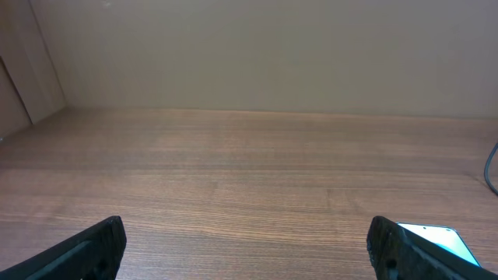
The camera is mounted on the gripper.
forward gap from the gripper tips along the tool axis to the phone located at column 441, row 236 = 15 cm
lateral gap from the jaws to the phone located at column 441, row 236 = right: 23 cm
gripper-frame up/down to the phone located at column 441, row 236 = down: 16 cm
